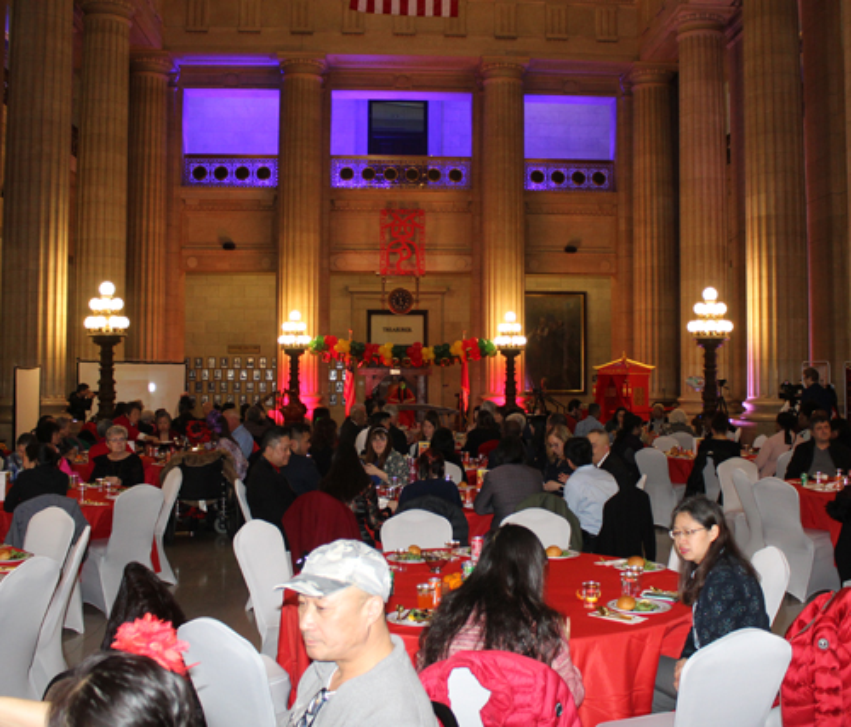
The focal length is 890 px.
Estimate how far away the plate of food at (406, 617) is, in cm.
390.8
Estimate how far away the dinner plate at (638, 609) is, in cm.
409.4
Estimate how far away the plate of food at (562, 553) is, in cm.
520.3
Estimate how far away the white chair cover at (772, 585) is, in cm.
424.2
